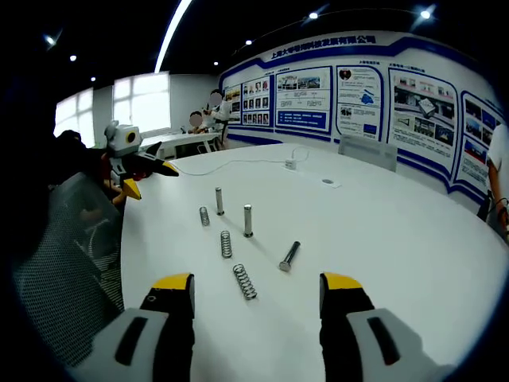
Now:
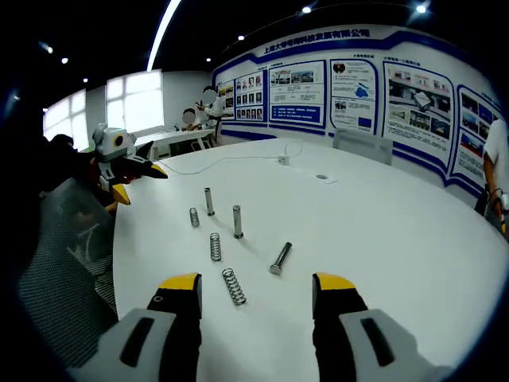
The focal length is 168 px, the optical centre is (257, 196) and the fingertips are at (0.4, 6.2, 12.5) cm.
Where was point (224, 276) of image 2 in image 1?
[235, 272]
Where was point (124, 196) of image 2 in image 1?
[135, 190]
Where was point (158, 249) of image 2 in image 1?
[167, 246]
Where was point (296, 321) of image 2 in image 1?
[301, 319]
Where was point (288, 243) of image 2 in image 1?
[297, 242]
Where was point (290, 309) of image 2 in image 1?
[298, 306]
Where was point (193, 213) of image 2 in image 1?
[203, 212]
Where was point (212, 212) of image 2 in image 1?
[222, 211]
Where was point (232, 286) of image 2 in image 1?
[243, 281]
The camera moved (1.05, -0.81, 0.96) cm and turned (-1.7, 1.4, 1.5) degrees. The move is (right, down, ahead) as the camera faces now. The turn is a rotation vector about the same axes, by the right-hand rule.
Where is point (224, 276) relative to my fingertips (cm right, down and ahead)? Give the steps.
Same point in image 1: (235, 272)
Lens distortion: small
Without the rotation = (235, 272) rotated by (1.7, -1.4, -1.5) degrees = (233, 267)
Disparity in x = 233 - 224 = 9 px, too small to triangulate
Depth by eye: about 19.8 cm
Right of the camera: about -4.3 cm
Down from the camera: about 10.4 cm
From the fingertips = (right, down, depth) - fingertips = (-4.3, 10.4, 19.8) - (0.4, 6.2, 12.5) = (-4.7, 4.2, 7.3) cm
Between the fingers? no
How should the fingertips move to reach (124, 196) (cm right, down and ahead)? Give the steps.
Same point in image 1: (135, 190)
Lens distortion: too large to triangulate
Depth by eye: about 21.8 cm
Right of the camera: about -22.5 cm
Down from the camera: about 0.0 cm
From the fingertips = (right, down, depth) - fingertips = (-22.5, 0.0, 21.8) - (0.4, 6.2, 12.5) = (-22.9, -6.2, 9.3) cm
Between the fingers? no
